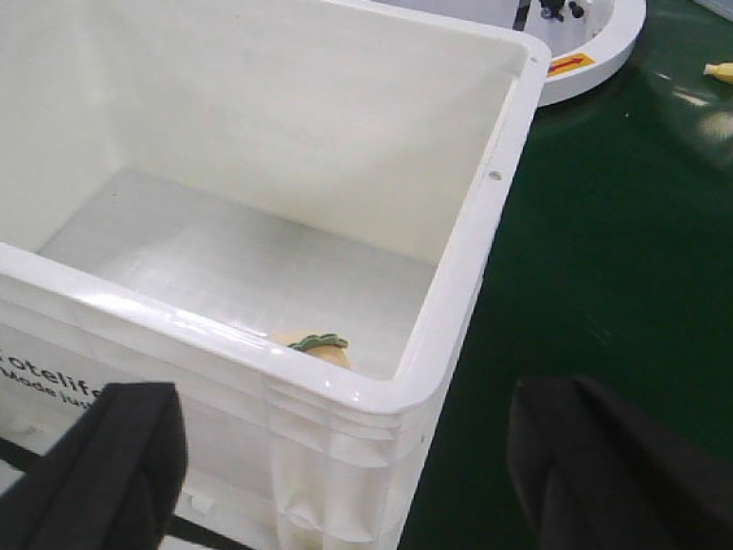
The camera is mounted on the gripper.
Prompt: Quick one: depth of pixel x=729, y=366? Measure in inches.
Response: 18.7 inches.

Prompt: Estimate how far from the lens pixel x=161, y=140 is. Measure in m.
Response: 0.538 meters.

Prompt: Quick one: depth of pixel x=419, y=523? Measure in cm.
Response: 38.8 centimeters.

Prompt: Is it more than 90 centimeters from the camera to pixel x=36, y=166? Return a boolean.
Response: False

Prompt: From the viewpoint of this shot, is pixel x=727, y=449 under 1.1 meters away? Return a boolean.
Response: True

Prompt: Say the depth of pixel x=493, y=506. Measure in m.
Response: 0.398 meters.

